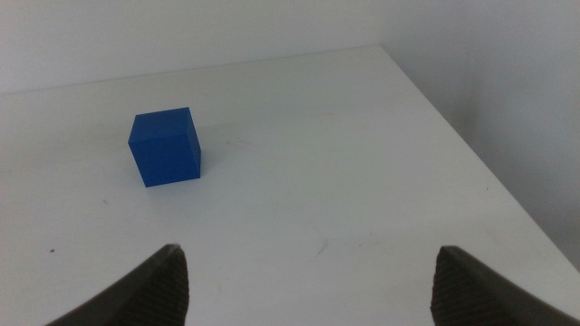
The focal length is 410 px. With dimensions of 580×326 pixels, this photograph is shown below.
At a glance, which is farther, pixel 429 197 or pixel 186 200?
pixel 186 200

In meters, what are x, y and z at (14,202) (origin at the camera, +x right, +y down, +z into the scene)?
(-0.253, 0.035, 0.386)

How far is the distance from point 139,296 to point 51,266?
279 mm

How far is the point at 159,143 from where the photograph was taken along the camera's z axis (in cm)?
35.9

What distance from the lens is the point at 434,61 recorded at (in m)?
0.654

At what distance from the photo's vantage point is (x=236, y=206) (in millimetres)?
354

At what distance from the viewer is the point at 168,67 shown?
615 millimetres

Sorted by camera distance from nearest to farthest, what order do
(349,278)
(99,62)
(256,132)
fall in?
(349,278) < (256,132) < (99,62)

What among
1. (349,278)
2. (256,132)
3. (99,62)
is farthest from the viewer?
(99,62)

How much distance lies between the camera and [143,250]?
321mm

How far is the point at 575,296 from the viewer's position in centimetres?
25.2

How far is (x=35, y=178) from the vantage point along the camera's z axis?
1.370 feet

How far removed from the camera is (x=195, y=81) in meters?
0.585

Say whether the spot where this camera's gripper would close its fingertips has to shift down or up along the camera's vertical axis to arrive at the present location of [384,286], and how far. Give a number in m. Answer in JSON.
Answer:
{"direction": "down", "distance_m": 0.049}

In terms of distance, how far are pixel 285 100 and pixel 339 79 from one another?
0.087m

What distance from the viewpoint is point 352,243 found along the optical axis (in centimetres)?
30.6

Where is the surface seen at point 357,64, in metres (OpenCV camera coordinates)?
(0.104, -0.142, 0.580)

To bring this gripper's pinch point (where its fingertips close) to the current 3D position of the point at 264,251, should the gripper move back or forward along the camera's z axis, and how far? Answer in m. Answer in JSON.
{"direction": "forward", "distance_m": 0.190}

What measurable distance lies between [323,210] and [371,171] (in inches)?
2.67

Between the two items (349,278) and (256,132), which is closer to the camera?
(349,278)

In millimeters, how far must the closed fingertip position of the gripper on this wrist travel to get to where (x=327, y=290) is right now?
166

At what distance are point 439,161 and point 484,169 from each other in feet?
0.124

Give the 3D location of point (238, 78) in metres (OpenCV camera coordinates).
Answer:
(-0.064, -0.123, 0.579)

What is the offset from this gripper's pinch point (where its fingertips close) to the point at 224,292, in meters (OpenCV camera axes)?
(-0.048, 0.055, 0.162)

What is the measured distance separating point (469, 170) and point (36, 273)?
36.3cm

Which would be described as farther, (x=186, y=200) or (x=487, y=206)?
(x=186, y=200)

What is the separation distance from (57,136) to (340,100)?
34.0cm
